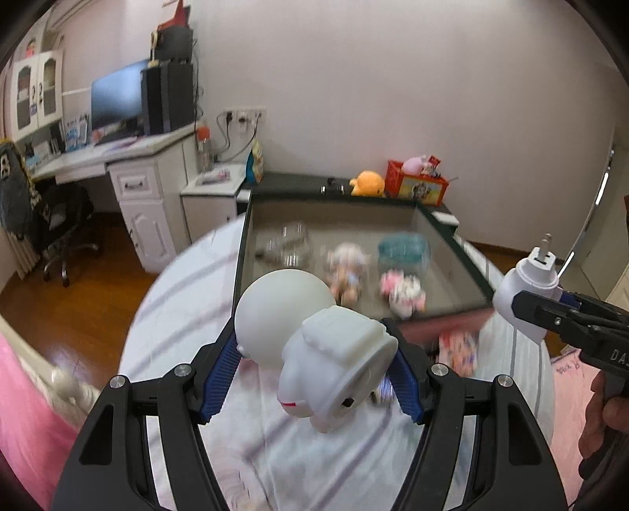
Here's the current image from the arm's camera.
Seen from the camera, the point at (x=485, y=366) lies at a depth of 20.2 centimetres.
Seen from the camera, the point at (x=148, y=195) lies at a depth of 88.9 centimetres.
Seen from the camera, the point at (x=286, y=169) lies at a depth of 136.5 centimetres.
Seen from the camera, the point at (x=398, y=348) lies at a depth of 8.8 centimetres.
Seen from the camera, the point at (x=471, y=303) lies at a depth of 25.0 centimetres.
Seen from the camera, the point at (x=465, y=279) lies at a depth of 26.6 centimetres.
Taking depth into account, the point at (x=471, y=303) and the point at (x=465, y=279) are 3.3 centimetres apart.
